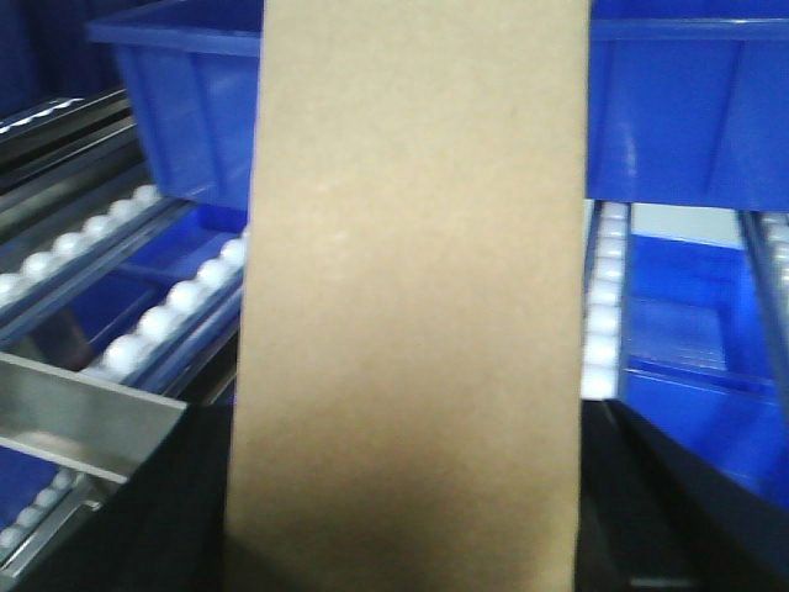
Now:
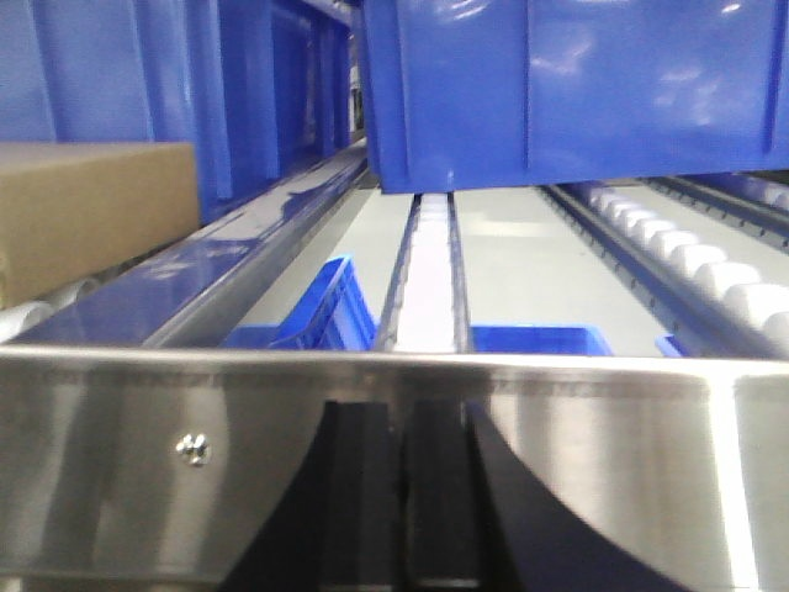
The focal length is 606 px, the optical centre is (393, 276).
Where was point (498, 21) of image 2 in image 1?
[615, 77]
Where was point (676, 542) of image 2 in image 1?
out of view
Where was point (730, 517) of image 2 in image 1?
out of view
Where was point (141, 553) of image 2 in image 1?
out of view
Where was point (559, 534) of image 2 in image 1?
on the gripper
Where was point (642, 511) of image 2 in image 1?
out of view
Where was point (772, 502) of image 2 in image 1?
out of view
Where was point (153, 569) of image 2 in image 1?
out of view
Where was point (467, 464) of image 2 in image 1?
on the gripper
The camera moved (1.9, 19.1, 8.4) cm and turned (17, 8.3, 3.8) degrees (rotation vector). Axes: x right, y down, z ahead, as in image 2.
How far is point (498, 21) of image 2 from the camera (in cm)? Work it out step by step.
In image 1: (615, 77)
Lens distortion: small
Corrected for the turn = (615, 77) rotated by (-17, -8.3, -3.8) degrees = (504, 257)
Disparity in y = 257 - 21 = 236 px
Pixels from centre = 257 - 276 = -19 px
Depth = (focal length × move down - pixels from centre × move ahead) / disparity = (606 × 19.1 - (-19) × 8.4) / 236 = (11574.6 - (-159.6)) / 236 = 11734.2 / 236 = 49.7 cm
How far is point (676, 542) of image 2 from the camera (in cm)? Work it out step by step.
In image 1: out of view, so can't triangulate
Depth ≈ 14.2 cm
